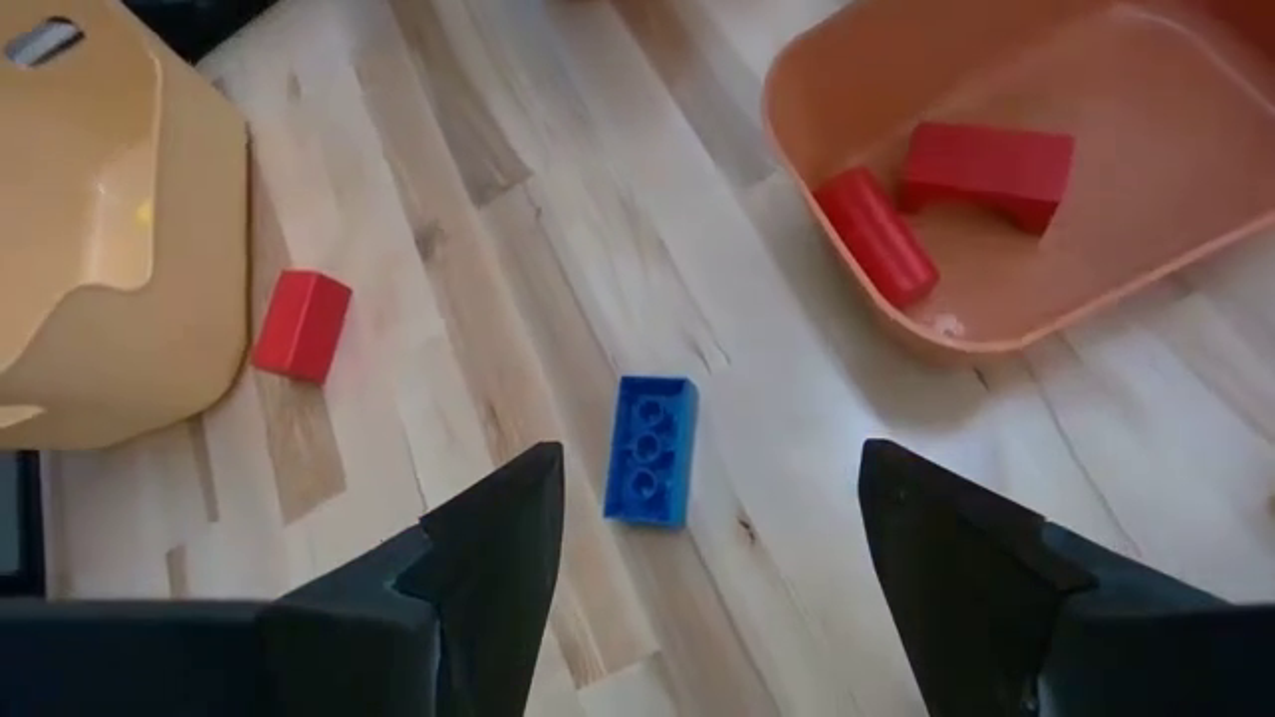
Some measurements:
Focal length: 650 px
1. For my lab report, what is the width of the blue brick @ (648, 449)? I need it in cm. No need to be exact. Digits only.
4
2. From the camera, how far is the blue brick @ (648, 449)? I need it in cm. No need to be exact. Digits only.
29
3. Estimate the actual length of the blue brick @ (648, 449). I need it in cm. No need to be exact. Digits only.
7
